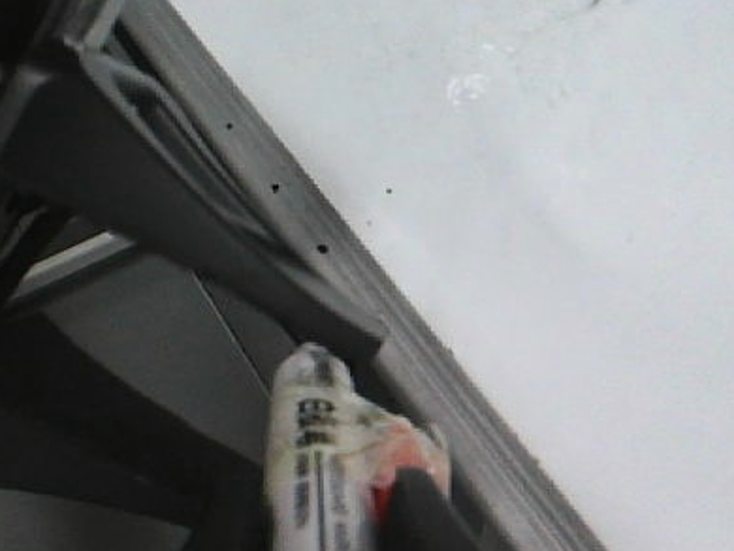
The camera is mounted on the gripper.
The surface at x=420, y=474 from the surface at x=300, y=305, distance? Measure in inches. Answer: about 2 inches
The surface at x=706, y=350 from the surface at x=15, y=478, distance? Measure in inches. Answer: about 6 inches
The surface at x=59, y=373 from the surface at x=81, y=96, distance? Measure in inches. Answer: about 2 inches
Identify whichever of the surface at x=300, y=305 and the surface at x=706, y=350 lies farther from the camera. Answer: the surface at x=706, y=350
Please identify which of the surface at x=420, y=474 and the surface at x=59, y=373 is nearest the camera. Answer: the surface at x=420, y=474
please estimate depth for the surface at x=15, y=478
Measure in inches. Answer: about 6 inches
